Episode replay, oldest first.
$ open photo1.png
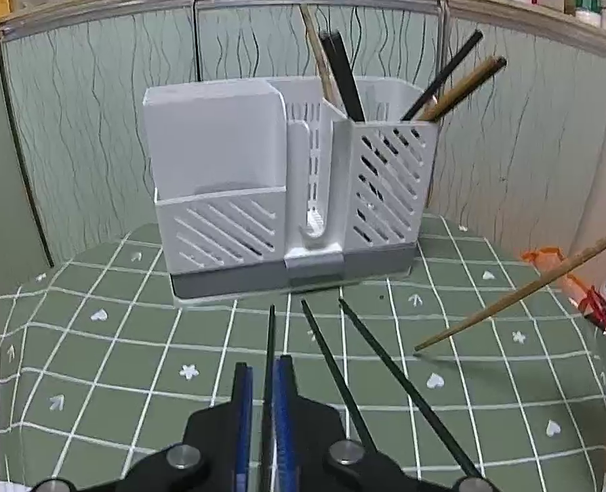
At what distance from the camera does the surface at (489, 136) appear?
75.4 centimeters

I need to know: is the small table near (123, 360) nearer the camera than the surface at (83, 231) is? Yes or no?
yes

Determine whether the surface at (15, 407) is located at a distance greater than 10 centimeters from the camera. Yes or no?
yes

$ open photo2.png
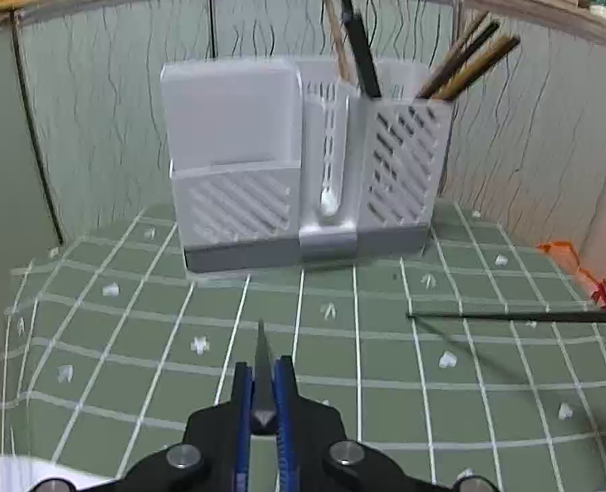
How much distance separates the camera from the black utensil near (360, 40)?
26.5 centimeters

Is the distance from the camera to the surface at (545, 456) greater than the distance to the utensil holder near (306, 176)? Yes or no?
no

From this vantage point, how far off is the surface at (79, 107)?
76.2 centimeters

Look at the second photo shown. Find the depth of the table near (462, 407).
26.6 centimeters

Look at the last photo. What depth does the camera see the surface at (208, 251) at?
35.3 centimeters

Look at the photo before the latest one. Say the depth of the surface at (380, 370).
31.3 centimeters

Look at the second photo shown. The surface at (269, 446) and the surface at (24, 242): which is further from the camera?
the surface at (24, 242)

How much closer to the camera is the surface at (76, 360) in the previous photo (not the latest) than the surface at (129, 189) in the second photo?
57.8 centimeters

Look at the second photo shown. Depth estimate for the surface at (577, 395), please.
27.1 centimeters

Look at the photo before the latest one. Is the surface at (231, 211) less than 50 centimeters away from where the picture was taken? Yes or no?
yes

